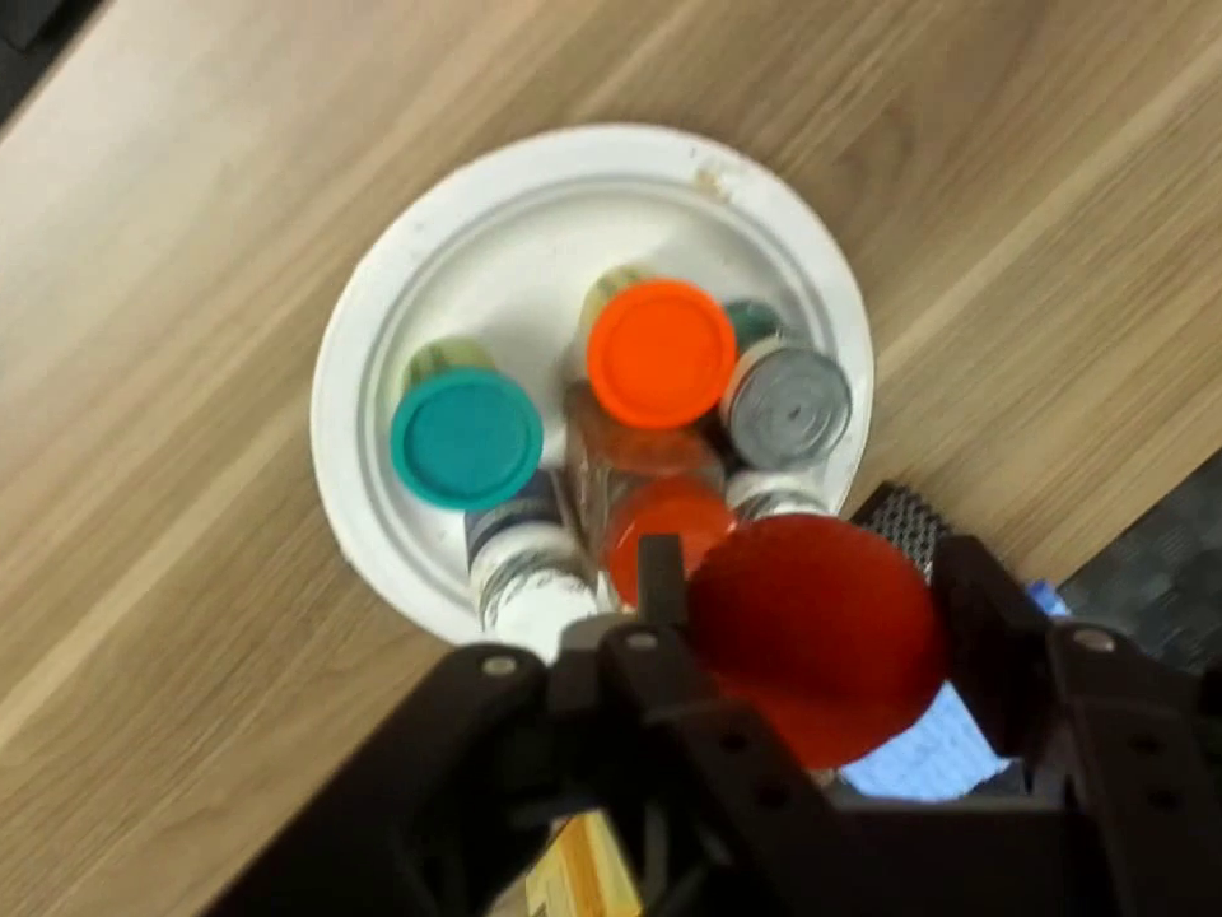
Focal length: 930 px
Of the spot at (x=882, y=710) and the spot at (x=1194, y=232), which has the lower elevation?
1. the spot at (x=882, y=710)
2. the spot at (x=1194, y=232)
2
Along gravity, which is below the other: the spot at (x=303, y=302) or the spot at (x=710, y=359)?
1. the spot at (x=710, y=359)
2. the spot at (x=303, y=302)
2
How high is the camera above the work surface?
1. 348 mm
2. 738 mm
1
